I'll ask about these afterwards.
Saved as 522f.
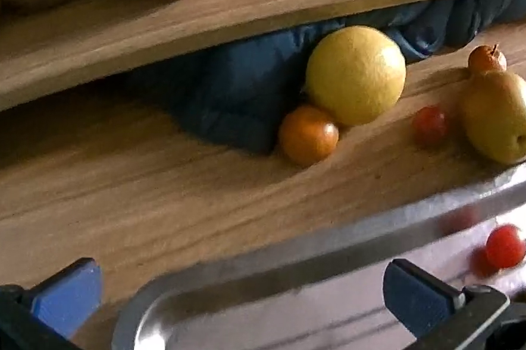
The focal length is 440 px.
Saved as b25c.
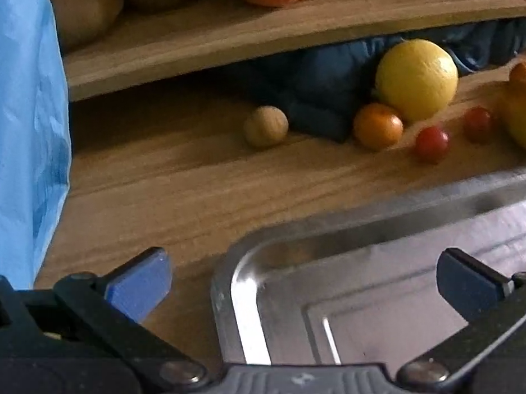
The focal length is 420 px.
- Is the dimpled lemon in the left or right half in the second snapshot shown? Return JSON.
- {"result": "right"}
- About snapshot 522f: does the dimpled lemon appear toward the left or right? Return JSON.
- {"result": "right"}
